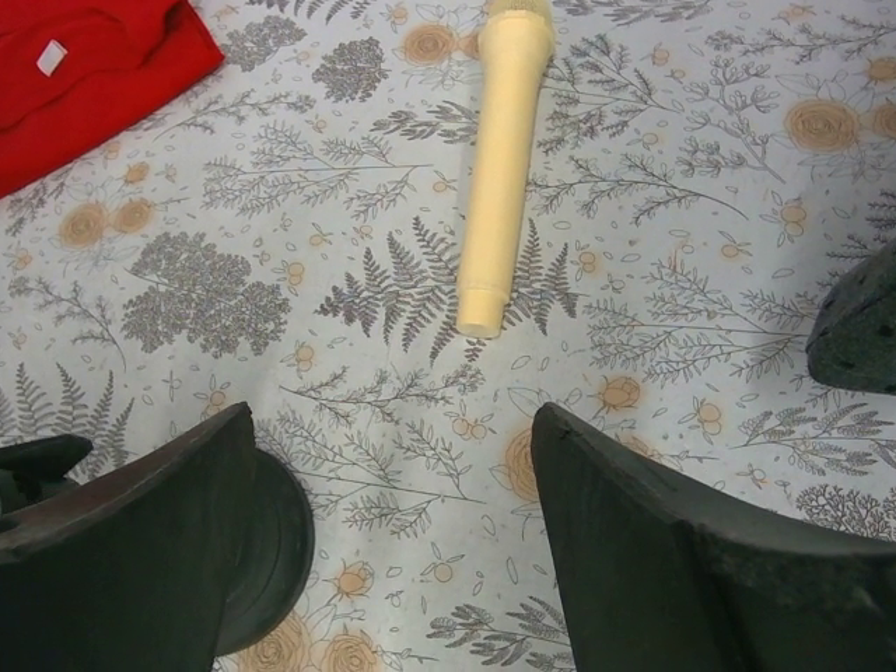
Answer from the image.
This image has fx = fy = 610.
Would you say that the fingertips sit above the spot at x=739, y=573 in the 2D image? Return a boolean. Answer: true
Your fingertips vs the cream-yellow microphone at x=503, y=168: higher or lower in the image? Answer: lower
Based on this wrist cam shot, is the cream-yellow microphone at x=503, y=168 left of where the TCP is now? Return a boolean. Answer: false
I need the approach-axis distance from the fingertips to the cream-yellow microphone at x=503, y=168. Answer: 22.3 cm
